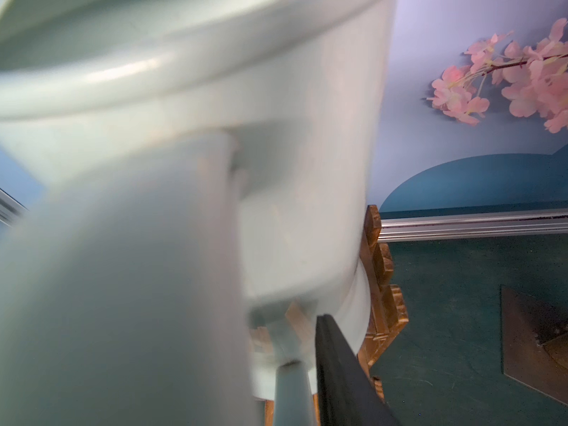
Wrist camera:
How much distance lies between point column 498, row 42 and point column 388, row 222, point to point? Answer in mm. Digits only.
277
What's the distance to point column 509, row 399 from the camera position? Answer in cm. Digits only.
38.8
